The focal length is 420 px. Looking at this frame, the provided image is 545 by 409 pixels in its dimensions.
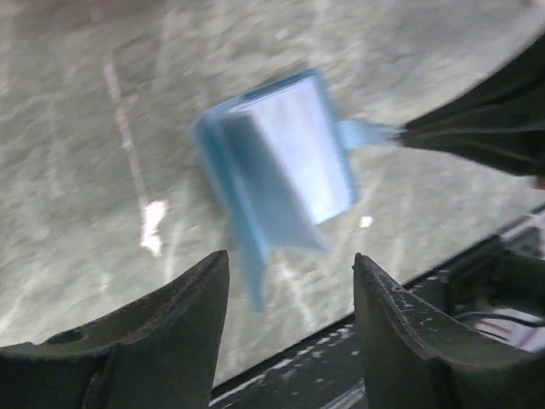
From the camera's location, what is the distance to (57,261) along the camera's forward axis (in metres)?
0.23

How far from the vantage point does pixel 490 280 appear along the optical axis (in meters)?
0.45

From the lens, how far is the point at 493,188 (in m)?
0.45

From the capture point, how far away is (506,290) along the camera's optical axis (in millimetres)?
435

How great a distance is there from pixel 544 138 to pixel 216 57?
0.19 m

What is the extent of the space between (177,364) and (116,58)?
0.627 ft

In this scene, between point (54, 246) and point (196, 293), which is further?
point (54, 246)

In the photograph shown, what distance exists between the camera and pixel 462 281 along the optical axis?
0.42m

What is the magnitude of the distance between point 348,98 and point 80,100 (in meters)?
0.19

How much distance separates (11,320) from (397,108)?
1.012 feet

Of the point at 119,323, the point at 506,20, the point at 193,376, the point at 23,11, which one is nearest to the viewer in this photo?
the point at 119,323

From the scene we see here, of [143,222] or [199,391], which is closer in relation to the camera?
[199,391]

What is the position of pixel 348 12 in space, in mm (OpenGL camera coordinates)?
(58, 145, -314)

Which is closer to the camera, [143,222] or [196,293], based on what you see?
[196,293]

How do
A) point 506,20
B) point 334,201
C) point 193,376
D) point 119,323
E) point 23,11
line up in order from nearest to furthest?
point 119,323 < point 193,376 < point 23,11 < point 334,201 < point 506,20

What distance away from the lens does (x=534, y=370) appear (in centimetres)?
3.7

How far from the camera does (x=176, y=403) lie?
0.09 metres

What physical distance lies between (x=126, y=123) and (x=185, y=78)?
44mm

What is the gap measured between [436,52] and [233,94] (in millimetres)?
213

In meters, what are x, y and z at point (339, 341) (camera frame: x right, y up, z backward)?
(0.057, -0.115, -0.346)

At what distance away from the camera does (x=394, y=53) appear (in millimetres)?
345

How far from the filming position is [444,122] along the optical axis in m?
0.23

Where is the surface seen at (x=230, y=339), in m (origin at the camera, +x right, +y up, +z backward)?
(-0.028, -0.093, -0.290)
